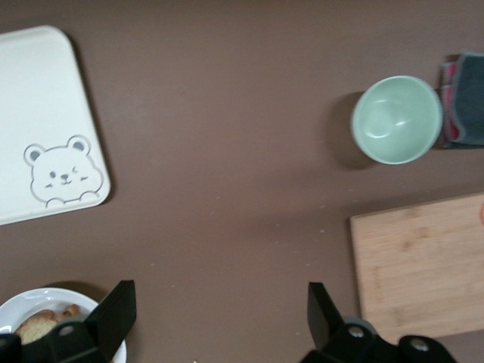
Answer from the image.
What distance is the plate @ (56,299) from the camera at?
Answer:
Roughly 468 mm.
How far are the fingers' ends from the wooden board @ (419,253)?
Answer:
Close to 434 mm.
Camera view: the bread @ (42,321) left or right of the gripper?
Answer:
Going by the photo, left.
Along the gripper frame's vertical axis, how far is the bread @ (42,321) from where the gripper points?
Answer:
Go 184 mm down.
For the plate @ (56,299), what's the left/right correction for the gripper?
Answer:
About 289 mm left, I think.
Gripper vs the plate @ (56,299) in the camera picture: move up or move down to point straight at it?
Answer:
Move down in the image.
How far into the scene is the bread @ (42,321), counting from the camera?
Answer:
About 444 mm from the camera.
